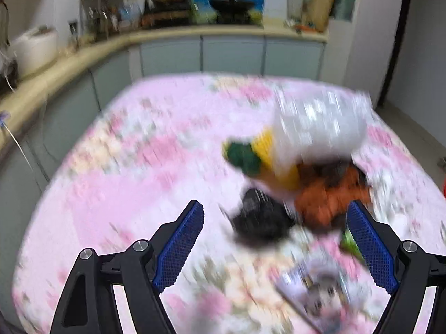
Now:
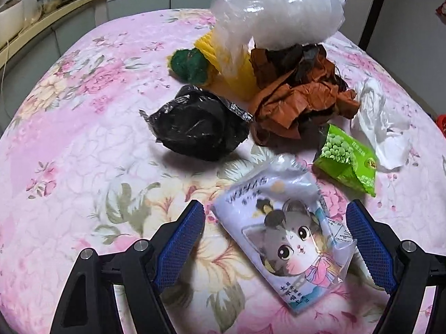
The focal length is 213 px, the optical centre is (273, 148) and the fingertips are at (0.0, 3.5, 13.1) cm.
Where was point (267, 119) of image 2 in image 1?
[309, 216]
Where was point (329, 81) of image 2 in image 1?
[354, 186]
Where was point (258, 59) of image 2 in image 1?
[302, 166]
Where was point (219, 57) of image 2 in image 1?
[274, 163]
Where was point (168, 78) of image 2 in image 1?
[224, 165]
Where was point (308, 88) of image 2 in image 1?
[339, 195]
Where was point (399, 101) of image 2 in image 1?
[410, 177]
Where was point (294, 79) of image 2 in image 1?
[329, 184]
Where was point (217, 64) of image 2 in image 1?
[269, 165]
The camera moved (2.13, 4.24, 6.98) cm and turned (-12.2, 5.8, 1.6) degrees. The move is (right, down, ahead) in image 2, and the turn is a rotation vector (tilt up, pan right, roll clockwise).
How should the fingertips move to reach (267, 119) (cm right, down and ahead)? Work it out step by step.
In image 1: (309, 216)
Lens distortion: too large to triangulate
Depth by eye ≈ 14.8 cm
Right of the camera = (x - centre x) × depth / focal length = (267 - 273) × 14.8 / 213 = -0.4 cm
Down from the camera = (y - centre y) × depth / focal length = (119 - 148) × 14.8 / 213 = -2.0 cm
From the fingertips = (right, down, depth) - fingertips = (-0.4, -2.0, 14.8) - (0.0, 3.5, 13.1) = (-0.4, -5.5, 1.7) cm
Between the fingers? no
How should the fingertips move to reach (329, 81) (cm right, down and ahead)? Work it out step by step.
In image 1: (354, 186)
Lens distortion: too large to triangulate
Depth by eye ≈ 15.4 cm
Right of the camera ≈ 4.3 cm
Down from the camera ≈ -5.1 cm
From the fingertips = (right, down, depth) - fingertips = (4.3, -5.1, 15.4) - (0.0, 3.5, 13.1) = (4.3, -8.6, 2.3) cm
Between the fingers? no
